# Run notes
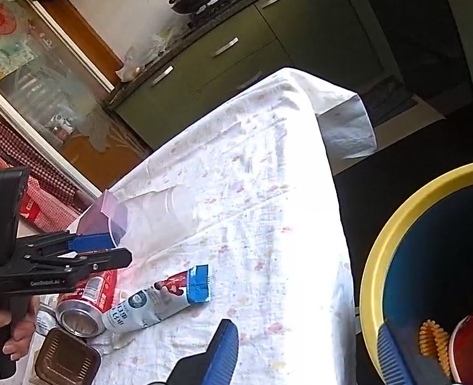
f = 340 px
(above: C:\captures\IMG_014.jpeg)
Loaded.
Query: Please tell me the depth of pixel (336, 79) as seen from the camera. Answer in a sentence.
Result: Pixel (336, 79) sits 160 cm from the camera.
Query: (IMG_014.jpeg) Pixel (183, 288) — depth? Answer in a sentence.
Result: The depth of pixel (183, 288) is 28 cm.
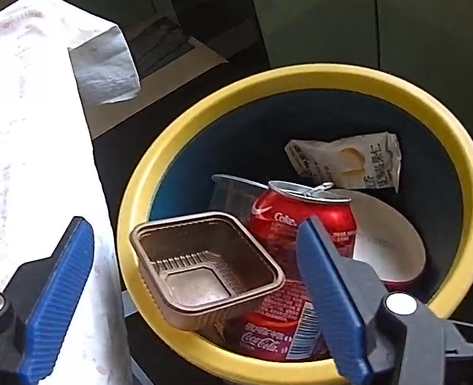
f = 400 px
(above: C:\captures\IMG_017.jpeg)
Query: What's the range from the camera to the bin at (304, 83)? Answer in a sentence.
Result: The camera's distance to the bin at (304, 83) comes out to 31 cm.
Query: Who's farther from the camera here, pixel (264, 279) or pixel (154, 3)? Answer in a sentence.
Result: In this photo, of pixel (264, 279) and pixel (154, 3), the more distant one is pixel (154, 3).
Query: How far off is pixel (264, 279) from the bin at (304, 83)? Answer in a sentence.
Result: The Euclidean distance from the bin at (304, 83) to pixel (264, 279) measures 16 cm.
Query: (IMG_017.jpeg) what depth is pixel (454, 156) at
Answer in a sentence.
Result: The image puts pixel (454, 156) at a depth of 23 cm.
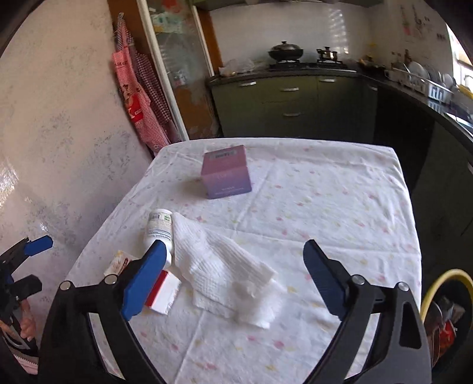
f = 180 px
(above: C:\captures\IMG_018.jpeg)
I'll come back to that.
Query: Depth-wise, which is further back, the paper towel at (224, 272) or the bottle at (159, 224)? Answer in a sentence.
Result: Out of the paper towel at (224, 272) and the bottle at (159, 224), the one further from the camera is the bottle.
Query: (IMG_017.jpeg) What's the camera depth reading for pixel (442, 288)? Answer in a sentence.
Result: In camera coordinates, pixel (442, 288) has a depth of 18 cm.
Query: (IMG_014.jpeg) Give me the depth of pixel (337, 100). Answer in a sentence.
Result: The camera sees pixel (337, 100) at a depth of 50 cm.
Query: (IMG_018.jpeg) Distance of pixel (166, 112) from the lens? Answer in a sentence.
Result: Looking through the camera, pixel (166, 112) is about 96 cm away.
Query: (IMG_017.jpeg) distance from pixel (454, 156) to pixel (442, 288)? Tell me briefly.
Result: Straight-line distance, pixel (454, 156) to pixel (442, 288): 9 cm.
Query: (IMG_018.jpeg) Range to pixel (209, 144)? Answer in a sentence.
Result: The depth of pixel (209, 144) is 44 cm.
